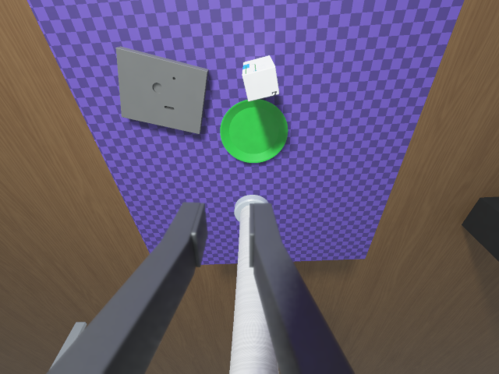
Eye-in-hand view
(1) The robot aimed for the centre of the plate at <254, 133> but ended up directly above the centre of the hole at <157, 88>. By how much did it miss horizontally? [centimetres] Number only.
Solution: 19
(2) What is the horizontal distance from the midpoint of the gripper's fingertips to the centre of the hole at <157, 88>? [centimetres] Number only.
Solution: 15
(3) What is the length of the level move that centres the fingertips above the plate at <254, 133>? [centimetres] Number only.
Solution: 11
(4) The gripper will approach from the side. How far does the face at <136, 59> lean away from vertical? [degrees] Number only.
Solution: 90
